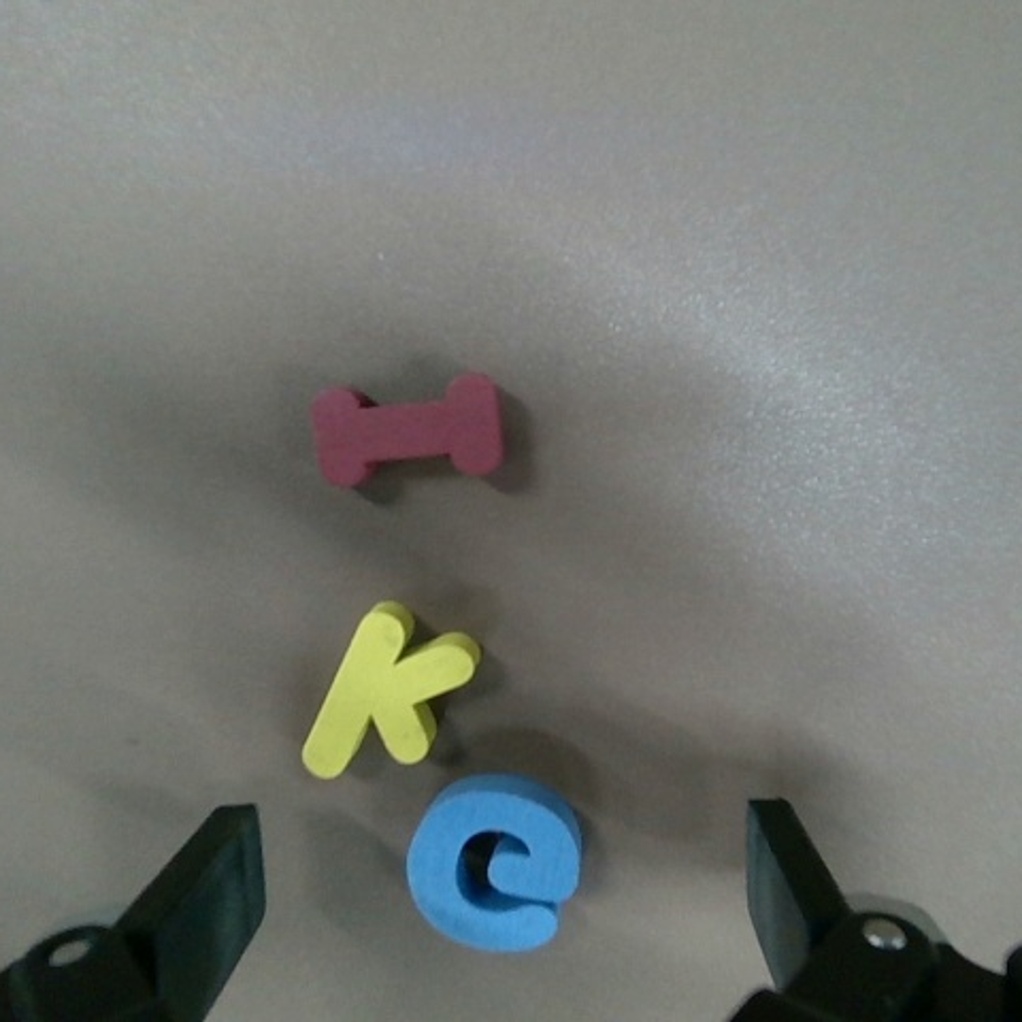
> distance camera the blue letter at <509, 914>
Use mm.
144 millimeters
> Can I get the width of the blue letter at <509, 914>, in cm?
2.9 centimeters
